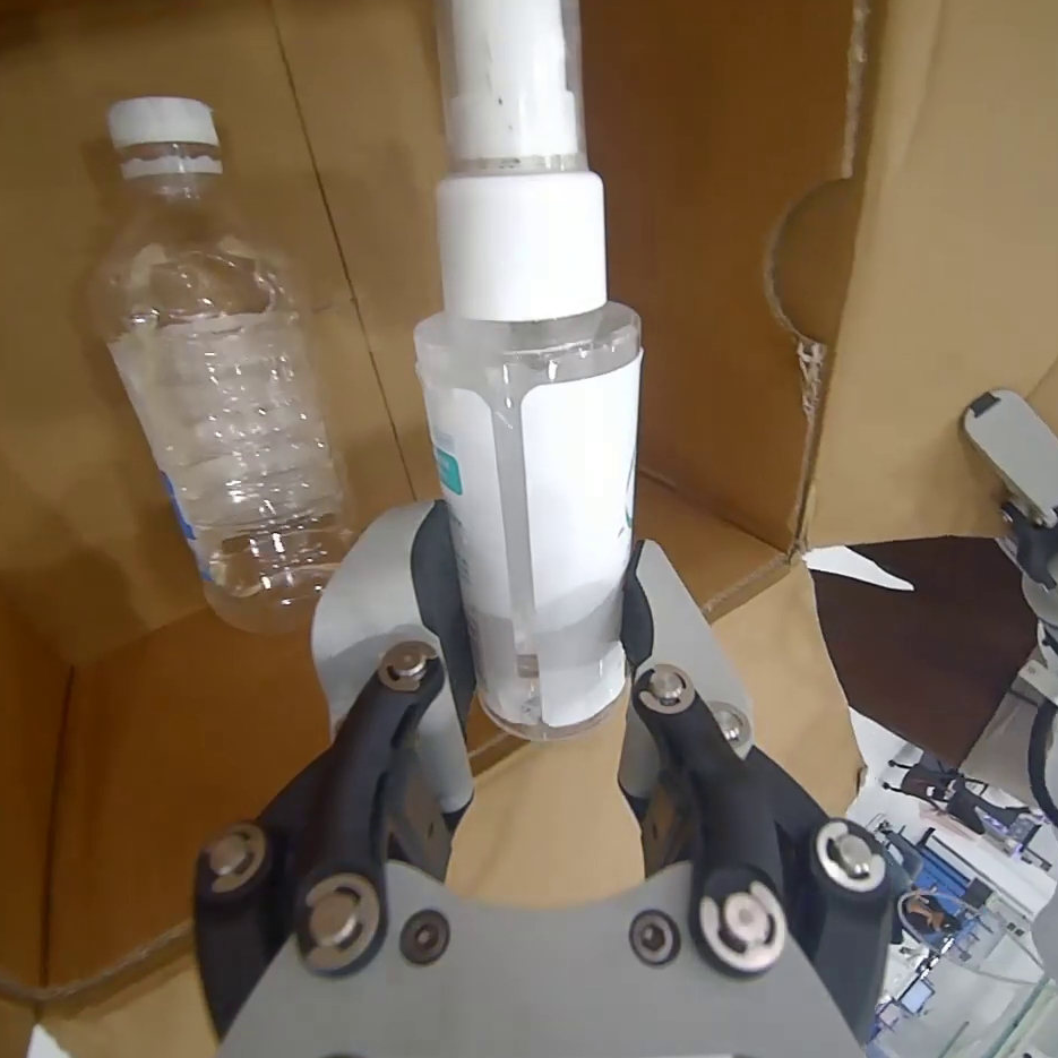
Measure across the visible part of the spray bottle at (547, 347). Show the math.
True size ~ 3.9 cm
Edges: (415, 347), (643, 347)
Size in the image = 643 - 415 = 228 px
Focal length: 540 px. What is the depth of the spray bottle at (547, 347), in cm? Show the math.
Distance = focal length * true size / size in the image = 540 * 3.9 / 228 = 9.2 cm
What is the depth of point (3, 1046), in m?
0.108
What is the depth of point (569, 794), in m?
0.185
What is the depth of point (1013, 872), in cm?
383.9
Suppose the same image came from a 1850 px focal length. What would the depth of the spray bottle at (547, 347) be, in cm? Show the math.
Distance = focal length * true size / size in the image = 1850 * 3.9 / 228 = 31.6 cm
